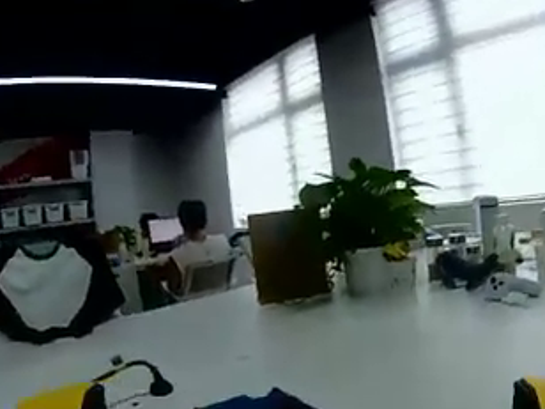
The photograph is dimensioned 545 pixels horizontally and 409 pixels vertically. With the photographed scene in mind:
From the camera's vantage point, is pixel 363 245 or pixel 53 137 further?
pixel 53 137

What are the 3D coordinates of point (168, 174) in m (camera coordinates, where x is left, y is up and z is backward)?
(1.601, 0.469, -5.586)

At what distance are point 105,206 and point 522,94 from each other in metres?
4.970

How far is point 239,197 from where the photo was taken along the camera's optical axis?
4496 millimetres

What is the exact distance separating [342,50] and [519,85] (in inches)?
62.24

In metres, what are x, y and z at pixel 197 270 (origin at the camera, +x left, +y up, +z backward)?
(0.545, -0.463, -2.610)

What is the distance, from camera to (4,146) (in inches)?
164.97

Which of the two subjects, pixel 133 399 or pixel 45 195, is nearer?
pixel 133 399

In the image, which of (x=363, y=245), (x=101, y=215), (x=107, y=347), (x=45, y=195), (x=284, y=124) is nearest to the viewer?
(x=107, y=347)

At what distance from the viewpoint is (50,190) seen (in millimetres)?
4430

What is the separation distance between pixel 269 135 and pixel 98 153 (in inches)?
105.82

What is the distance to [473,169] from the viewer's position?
2.277m

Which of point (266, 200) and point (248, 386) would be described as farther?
point (266, 200)

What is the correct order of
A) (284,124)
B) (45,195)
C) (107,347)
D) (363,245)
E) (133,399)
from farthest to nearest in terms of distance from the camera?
(45,195), (284,124), (363,245), (107,347), (133,399)

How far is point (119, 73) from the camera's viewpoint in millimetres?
3664

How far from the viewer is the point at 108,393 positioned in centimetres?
49.6

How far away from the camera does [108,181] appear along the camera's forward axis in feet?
16.354

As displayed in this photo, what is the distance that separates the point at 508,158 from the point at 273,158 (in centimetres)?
246.0

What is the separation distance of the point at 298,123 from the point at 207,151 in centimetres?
175.5

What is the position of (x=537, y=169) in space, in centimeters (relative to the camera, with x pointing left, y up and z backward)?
(-165.6, 24.6, -191.2)

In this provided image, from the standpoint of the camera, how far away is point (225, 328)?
83.0 centimetres

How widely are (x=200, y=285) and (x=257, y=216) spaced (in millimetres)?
1774

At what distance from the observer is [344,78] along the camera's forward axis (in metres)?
3.052
